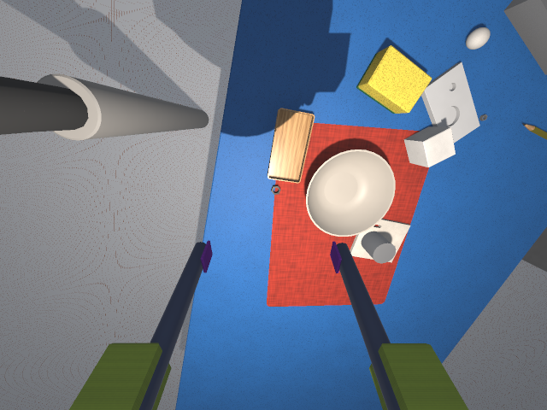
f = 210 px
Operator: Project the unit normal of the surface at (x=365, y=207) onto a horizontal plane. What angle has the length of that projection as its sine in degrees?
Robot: 47 deg
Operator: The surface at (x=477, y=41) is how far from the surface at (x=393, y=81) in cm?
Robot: 15.0 cm
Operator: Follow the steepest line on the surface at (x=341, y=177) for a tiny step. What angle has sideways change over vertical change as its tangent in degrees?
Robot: 90 deg
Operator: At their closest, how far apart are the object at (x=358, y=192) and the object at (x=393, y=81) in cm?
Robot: 7.8 cm
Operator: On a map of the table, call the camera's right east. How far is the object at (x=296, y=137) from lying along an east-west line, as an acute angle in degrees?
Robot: 80 deg
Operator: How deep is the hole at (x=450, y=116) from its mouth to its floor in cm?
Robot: 0.7 cm
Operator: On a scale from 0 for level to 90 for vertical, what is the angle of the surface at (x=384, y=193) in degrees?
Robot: 61 deg
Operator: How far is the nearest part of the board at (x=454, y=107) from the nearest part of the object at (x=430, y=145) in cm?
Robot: 0.8 cm
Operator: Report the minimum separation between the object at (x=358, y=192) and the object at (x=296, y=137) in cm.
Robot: 2.1 cm
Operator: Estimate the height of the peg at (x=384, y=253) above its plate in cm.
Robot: 4.9 cm
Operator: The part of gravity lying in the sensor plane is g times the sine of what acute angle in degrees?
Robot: 22 deg
